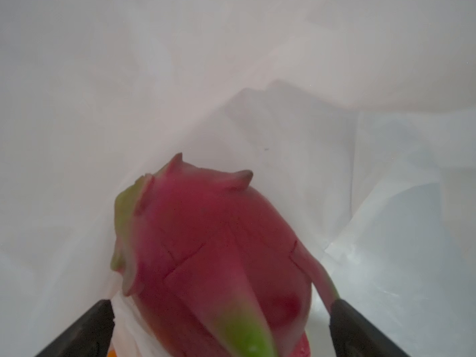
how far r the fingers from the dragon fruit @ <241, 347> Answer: Around 2.0 cm, I'd say.
